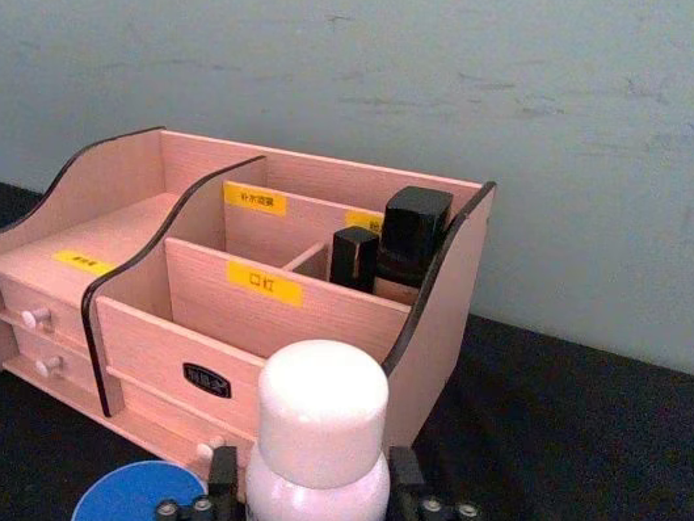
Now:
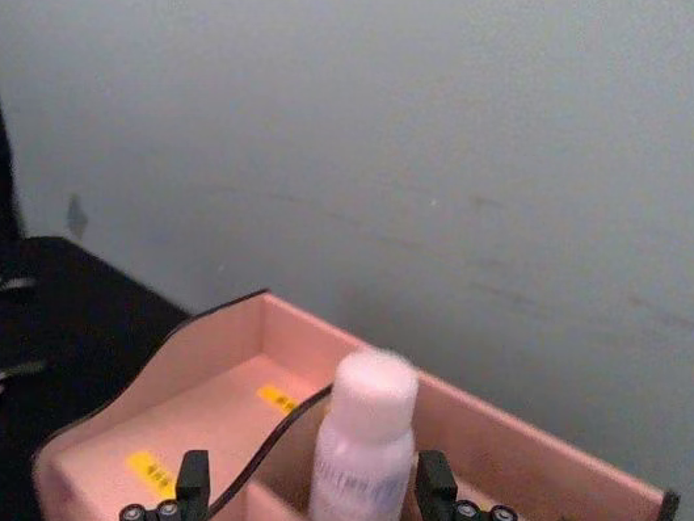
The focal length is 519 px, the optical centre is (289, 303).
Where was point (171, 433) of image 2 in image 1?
[89, 240]
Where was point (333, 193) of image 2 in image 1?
[211, 45]
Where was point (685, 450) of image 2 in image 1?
[510, 195]
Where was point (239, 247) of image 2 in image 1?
[132, 124]
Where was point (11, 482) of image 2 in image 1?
out of view
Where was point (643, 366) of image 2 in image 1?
[472, 132]
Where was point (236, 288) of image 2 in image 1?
hidden
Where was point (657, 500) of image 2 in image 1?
[478, 187]
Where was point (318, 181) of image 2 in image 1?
[195, 36]
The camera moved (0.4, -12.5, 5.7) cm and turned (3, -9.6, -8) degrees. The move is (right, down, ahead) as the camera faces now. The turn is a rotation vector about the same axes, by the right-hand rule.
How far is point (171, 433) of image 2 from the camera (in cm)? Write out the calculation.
Match in image 1: (89, 240)
Lens distortion: small
Without the rotation = (89, 240) rotated by (-3, 9.6, 8) degrees = (192, 250)
Disparity in y = 250 − 433 = -183 px
Pixels from centre = 250 − 303 = -53 px
Depth = (focal length × move down − pixels from centre × move ahead) / disparity = (519 × (-12.5) − (-53) × 5.7) / (-183) = (-6487.5 − (-302.1)) / (-183) = -6185.4 / (-183) = 33.8 cm
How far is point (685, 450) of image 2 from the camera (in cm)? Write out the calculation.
Match in image 1: (510, 195)
Lens distortion: small
Without the rotation = (510, 195) rotated by (-3, 9.6, 8) degrees = (632, 255)
Disparity in y = 255 − 450 = -195 px
Pixels from centre = 255 − 303 = -48 px
Depth = (focal length × move down − pixels from centre × move ahead) / disparity = (519 × (-12.5) − (-48) × 5.7) / (-195) = (-6487.5 − (-273.6)) / (-195) = -6213.9 / (-195) = 31.9 cm
